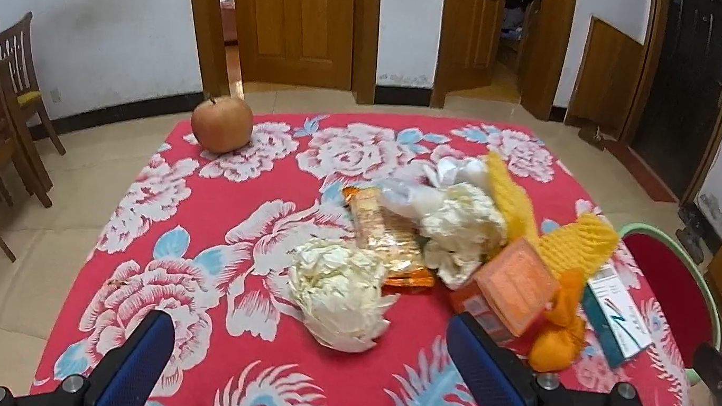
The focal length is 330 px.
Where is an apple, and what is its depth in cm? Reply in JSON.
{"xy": [222, 124], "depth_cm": 32.7}
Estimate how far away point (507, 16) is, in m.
2.951
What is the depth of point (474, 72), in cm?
207.1
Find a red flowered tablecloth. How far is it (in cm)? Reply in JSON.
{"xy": [264, 399], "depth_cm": 16.3}
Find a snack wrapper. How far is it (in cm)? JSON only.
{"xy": [388, 240], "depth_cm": 22.9}
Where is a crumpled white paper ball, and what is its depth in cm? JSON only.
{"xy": [341, 293], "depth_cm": 17.1}
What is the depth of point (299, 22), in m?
1.738
